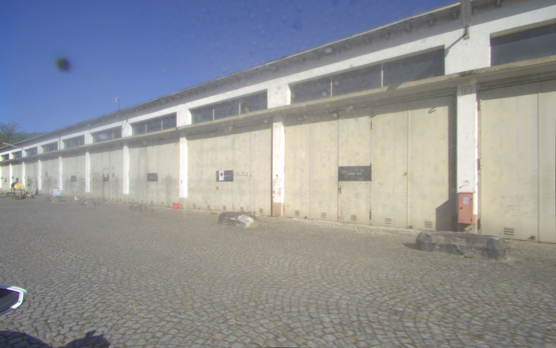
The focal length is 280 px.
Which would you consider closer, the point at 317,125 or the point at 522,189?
the point at 522,189

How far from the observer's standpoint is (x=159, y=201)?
15841 mm

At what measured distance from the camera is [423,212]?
310 inches

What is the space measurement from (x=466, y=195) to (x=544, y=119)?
224cm

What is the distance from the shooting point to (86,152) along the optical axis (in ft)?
72.7

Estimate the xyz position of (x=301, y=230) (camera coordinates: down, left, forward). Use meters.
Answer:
(1.43, -0.69, 8.35)

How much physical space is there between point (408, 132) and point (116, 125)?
1799 centimetres

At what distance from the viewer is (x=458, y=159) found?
291 inches

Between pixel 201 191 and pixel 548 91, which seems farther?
pixel 201 191

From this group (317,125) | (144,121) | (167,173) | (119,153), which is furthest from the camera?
(119,153)

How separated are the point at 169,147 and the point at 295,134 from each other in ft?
26.8

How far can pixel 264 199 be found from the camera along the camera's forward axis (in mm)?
11228

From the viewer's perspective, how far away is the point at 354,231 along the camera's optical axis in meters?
8.01

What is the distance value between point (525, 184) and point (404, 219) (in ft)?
9.23

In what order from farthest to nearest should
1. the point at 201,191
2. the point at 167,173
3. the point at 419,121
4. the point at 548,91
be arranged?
1. the point at 167,173
2. the point at 201,191
3. the point at 419,121
4. the point at 548,91

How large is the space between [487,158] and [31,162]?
132ft

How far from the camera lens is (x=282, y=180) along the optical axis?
10661 millimetres

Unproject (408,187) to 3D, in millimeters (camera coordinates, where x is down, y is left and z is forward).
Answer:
(229, -3720, 8117)

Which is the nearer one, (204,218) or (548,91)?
(548,91)

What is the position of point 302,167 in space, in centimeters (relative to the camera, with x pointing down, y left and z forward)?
(-40, -88, 1023)

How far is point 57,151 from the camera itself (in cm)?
2490

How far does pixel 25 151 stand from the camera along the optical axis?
32158mm

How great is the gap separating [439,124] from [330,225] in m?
4.18
